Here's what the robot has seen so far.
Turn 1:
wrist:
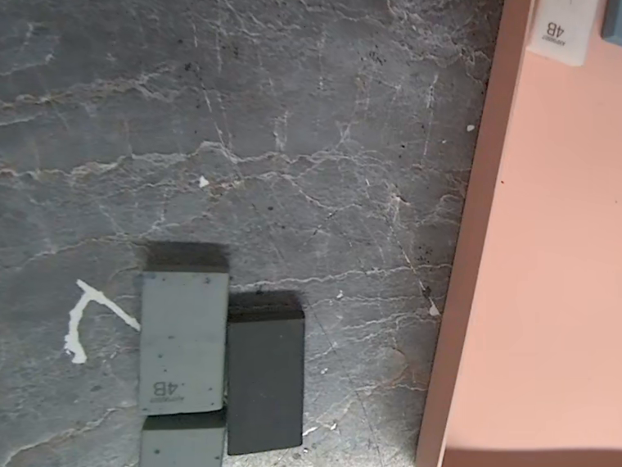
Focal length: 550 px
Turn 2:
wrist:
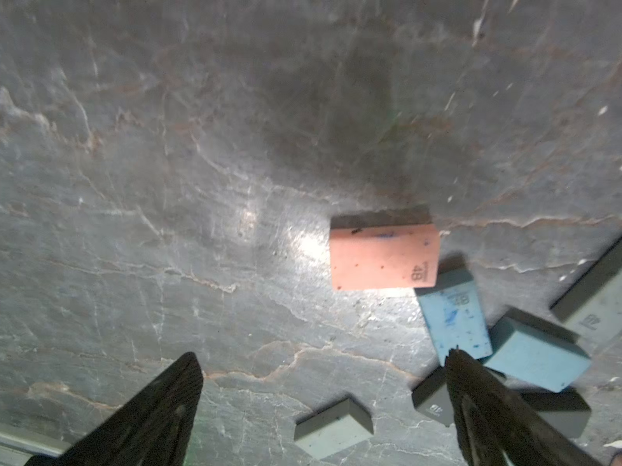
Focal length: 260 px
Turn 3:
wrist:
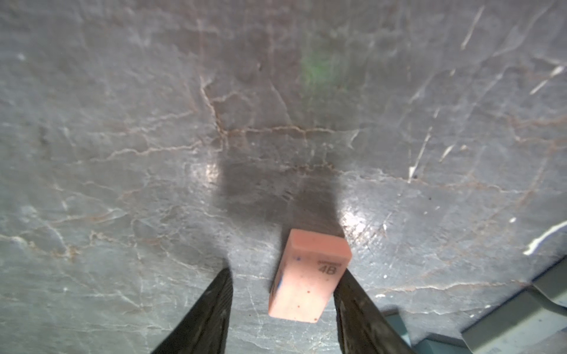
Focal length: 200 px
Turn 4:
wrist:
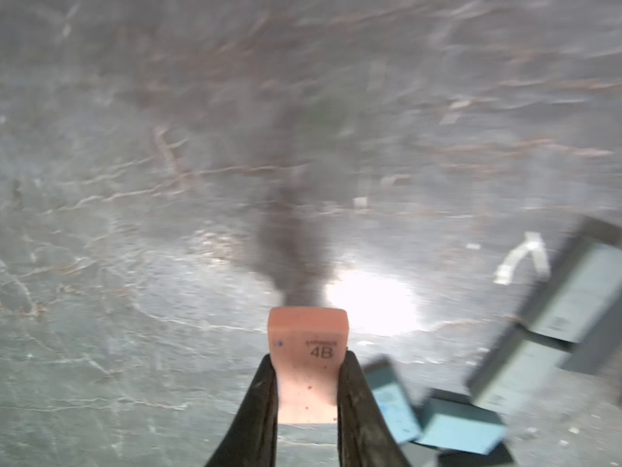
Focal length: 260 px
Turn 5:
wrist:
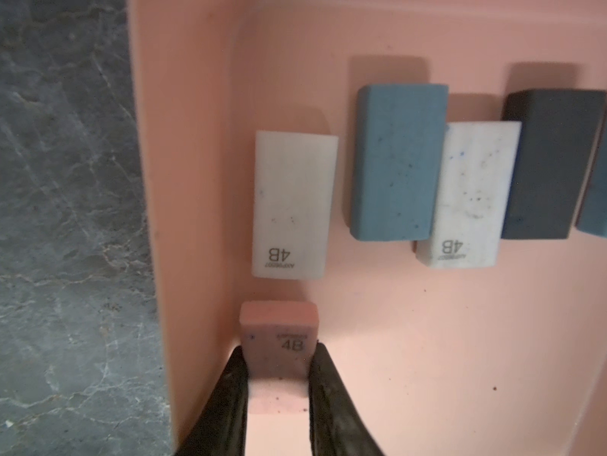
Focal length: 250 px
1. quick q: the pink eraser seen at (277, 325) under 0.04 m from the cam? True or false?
false
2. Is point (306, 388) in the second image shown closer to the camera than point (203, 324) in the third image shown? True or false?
false
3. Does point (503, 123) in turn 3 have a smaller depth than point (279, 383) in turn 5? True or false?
true
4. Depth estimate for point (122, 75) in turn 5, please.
0.069 m
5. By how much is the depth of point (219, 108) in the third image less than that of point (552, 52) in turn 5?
0.022 m
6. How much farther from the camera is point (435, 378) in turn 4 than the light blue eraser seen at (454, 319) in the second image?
0.028 m
